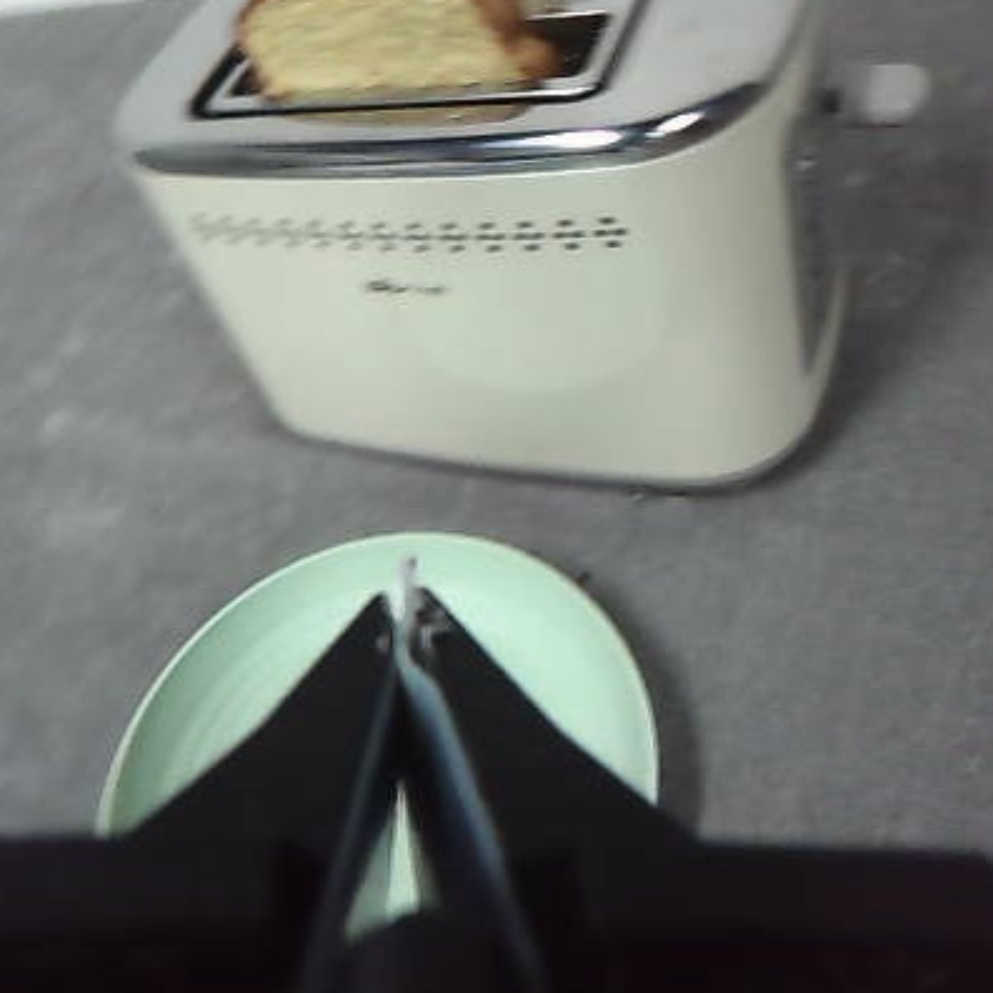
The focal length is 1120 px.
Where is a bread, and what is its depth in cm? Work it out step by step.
Position in the image: (386, 31)
Edges: (237, 23), (520, 7)
Size in the image = √((520 − 237)² + (23 − 7)²) = 283 px
Physical size ≈ 9.9 cm
Distance from the camera = focal length × physical size / size in the image = 1120 × 9.9 / 283 = 39.2 cm
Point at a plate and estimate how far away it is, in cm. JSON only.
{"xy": [549, 646], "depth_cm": 41.6}
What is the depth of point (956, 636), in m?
0.382
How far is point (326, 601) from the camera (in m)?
0.454
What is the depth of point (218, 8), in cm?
46.9
